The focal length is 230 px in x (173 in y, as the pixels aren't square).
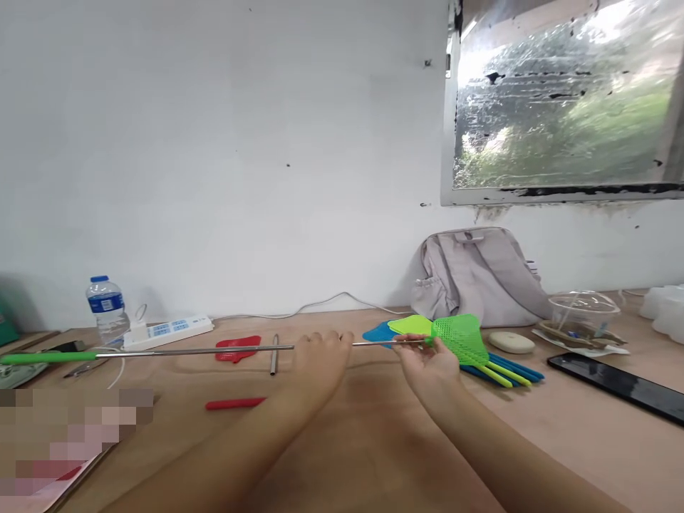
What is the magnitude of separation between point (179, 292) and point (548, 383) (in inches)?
35.24

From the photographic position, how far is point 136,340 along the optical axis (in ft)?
1.639

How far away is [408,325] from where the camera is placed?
0.616 meters

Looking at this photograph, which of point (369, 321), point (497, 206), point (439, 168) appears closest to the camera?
point (369, 321)

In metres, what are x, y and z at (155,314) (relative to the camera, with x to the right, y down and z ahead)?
(-0.598, 0.245, 0.660)

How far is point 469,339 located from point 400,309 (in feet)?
1.148

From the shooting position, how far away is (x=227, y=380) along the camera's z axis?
40.6 centimetres

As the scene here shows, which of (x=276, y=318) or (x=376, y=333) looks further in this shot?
(x=276, y=318)

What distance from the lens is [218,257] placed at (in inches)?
24.91

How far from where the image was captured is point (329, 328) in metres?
0.618

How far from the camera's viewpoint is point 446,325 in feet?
1.322

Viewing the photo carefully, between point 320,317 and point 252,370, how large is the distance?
0.966 ft

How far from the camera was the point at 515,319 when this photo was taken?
2.095 feet

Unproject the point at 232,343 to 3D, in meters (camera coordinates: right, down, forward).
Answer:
(-0.277, 0.289, 0.541)

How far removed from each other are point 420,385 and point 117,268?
34.35 inches

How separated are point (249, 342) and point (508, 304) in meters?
0.690

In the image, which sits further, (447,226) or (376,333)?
(447,226)

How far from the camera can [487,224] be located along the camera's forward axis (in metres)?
0.831

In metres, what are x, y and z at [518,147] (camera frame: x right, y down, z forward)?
(5.625, -4.617, 8.097)

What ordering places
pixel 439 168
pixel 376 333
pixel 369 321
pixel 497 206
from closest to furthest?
pixel 376 333
pixel 369 321
pixel 439 168
pixel 497 206

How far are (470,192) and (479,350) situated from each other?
2.253 ft

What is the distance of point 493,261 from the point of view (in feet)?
2.278

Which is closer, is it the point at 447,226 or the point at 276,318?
the point at 276,318
